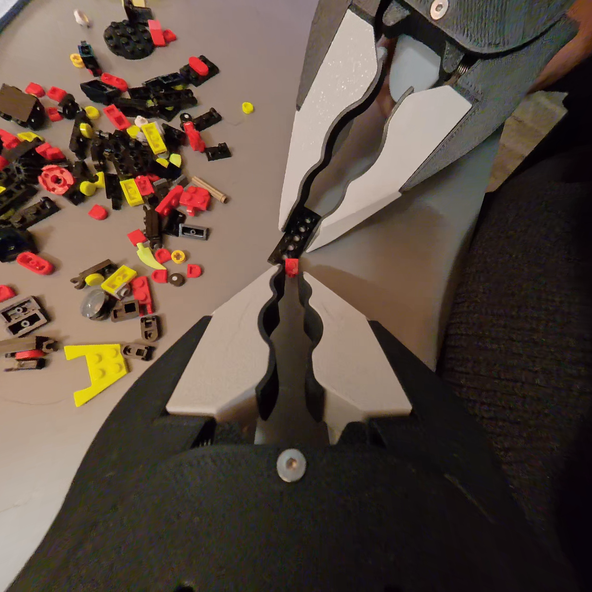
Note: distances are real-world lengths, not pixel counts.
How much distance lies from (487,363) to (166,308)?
0.18 meters

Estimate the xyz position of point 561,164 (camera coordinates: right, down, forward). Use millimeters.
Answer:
(181, -90, 169)

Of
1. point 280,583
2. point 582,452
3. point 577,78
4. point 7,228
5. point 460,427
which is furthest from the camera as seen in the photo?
point 577,78

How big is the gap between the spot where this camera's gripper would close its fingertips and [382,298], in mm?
63

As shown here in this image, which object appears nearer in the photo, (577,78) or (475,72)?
(475,72)

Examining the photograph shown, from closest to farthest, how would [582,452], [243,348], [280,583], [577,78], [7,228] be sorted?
[280,583] < [243,348] < [582,452] < [7,228] < [577,78]

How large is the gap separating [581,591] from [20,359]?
261 millimetres

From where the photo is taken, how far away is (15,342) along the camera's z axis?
11.9 cm

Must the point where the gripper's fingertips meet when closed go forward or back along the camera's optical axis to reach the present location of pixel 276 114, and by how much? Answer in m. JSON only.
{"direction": "forward", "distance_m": 0.038}

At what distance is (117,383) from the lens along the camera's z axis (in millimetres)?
130

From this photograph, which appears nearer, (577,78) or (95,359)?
(95,359)

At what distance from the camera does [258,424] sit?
5.38 inches

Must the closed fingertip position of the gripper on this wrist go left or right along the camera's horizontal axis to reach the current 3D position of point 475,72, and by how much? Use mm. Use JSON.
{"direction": "right", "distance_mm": 71}

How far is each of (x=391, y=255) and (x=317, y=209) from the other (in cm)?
6.3

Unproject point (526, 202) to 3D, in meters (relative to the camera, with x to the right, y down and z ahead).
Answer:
(0.154, -0.063, 0.166)

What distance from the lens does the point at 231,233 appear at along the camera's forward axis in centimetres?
16.1

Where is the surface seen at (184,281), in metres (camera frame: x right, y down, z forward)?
(-0.066, -0.009, 0.148)

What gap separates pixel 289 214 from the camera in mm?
152

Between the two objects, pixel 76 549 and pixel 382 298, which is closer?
pixel 76 549

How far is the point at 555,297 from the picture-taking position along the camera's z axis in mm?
129

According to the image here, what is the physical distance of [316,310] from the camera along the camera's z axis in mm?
101

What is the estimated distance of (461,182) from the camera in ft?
0.68

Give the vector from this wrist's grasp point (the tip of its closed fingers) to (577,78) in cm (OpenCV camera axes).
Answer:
(19.8, -13.8, 2.2)

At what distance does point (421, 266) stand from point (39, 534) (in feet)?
0.83

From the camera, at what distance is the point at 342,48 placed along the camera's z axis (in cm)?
10.9

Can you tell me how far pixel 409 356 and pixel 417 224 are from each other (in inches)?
5.64
